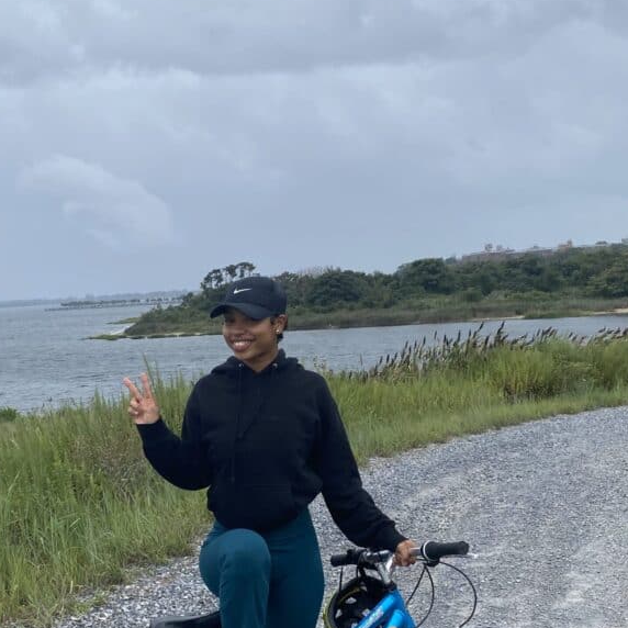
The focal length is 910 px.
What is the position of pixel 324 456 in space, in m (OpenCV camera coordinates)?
(0.03, 0.48, 3.06)

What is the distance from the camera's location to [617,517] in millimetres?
8043

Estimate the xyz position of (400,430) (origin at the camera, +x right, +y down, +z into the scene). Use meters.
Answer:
(1.15, 1.59, 12.42)

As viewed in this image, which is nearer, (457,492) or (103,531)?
(103,531)

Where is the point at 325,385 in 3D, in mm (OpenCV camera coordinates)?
(37, 246, 3098)

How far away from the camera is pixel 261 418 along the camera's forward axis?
2907 millimetres

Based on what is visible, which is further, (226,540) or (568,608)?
(568,608)

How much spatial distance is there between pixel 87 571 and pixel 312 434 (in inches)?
149

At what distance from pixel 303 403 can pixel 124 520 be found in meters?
4.62

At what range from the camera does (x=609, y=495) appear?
29.3 ft

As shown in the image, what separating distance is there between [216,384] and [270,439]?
28 cm

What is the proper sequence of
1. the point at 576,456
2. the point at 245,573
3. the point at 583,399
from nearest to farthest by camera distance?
1. the point at 245,573
2. the point at 576,456
3. the point at 583,399

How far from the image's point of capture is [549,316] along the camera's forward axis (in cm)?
7354

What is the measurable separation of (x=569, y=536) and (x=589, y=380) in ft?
37.6

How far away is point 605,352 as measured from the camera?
1930 cm

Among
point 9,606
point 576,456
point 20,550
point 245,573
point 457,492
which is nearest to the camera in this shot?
point 245,573

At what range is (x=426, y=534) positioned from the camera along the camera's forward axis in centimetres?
759

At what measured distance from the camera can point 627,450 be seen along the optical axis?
37.1 ft

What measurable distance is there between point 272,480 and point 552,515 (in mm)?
5938

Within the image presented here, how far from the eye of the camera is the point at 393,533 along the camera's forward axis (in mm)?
3019

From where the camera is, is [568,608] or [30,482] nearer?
[568,608]

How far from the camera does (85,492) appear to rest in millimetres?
7973

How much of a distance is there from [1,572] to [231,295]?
3.88 m
